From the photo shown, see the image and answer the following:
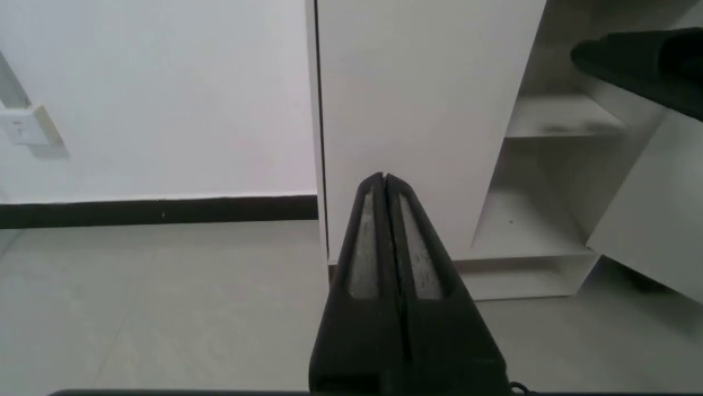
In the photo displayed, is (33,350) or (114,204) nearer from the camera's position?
(33,350)

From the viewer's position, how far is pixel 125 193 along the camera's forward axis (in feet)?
2.813

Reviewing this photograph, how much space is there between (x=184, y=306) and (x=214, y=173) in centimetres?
30.0

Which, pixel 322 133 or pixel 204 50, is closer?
pixel 322 133

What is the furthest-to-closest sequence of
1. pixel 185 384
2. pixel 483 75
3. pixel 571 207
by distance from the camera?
pixel 571 207 > pixel 185 384 > pixel 483 75

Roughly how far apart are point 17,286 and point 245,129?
602 mm

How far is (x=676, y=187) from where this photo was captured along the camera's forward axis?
1.756ft

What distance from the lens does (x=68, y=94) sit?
71.9 cm

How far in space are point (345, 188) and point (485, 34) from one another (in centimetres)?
27.6

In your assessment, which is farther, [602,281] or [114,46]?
[602,281]

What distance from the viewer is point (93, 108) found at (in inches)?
29.12

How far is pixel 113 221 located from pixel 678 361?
1.270m

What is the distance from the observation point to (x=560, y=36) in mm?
712

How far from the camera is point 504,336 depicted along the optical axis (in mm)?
720

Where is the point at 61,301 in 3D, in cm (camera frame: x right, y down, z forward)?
(-61.0, 21.8, 75.0)

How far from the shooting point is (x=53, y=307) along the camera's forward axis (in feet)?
2.433

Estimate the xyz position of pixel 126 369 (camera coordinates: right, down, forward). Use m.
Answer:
(-0.413, 0.315, 0.655)

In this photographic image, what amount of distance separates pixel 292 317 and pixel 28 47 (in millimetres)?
710

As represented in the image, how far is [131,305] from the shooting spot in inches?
29.40

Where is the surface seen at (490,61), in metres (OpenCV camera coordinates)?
(0.172, -0.171, 0.452)

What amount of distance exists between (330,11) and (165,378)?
0.661 metres

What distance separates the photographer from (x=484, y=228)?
74.0 cm

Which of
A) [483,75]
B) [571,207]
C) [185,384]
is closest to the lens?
[483,75]
